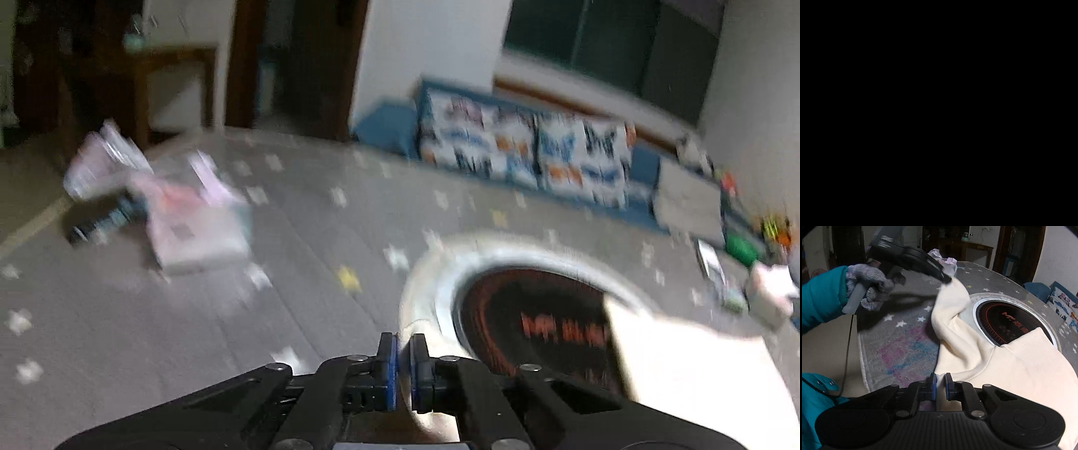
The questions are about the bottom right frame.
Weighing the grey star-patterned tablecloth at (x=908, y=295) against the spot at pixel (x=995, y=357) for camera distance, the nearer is the spot at pixel (x=995, y=357).
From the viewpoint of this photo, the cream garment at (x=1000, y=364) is 187 mm away.
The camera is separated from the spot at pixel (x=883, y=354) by 195 mm.
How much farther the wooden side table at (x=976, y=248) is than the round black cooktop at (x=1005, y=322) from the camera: 1375 mm.
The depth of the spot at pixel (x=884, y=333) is 226 mm.
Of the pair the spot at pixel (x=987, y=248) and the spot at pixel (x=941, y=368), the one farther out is the spot at pixel (x=987, y=248).
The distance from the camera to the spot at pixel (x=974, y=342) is 218 mm.
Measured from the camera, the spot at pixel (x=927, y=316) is 264 mm away.
